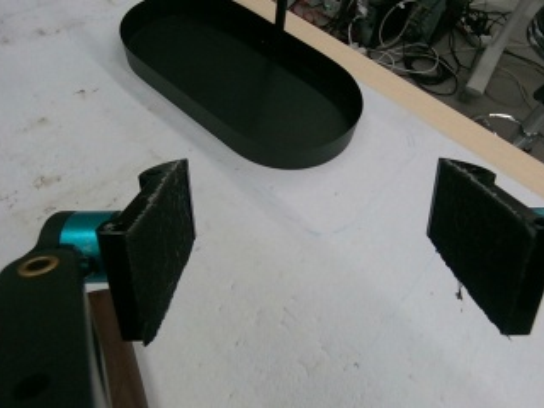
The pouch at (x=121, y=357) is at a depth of 233 millimeters.
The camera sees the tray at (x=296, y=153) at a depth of 328 millimeters.
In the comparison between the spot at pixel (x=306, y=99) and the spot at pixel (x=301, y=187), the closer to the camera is the spot at pixel (x=301, y=187).
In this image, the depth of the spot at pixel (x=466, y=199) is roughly 92 millimeters.
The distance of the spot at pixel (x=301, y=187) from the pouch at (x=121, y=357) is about 196 millimeters.
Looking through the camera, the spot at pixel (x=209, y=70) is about 419 millimeters away.
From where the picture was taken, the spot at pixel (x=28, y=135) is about 347 millimeters away.
